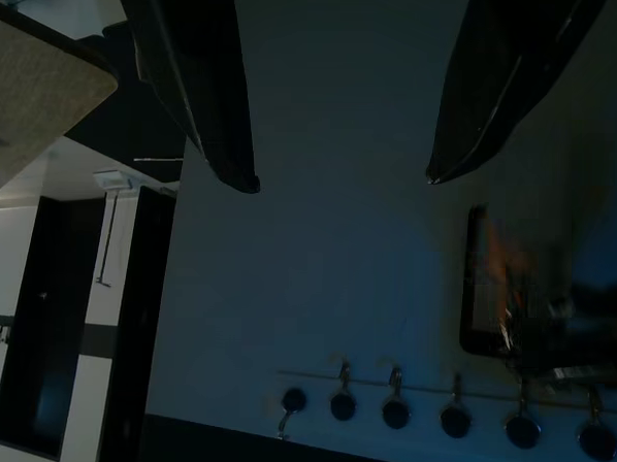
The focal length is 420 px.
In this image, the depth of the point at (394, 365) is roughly 40 cm.
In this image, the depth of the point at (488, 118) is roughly 8 cm.
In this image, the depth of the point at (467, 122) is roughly 8 cm.
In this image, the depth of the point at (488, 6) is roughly 7 cm.
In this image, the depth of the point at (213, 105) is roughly 7 cm.
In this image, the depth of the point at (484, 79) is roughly 8 cm.
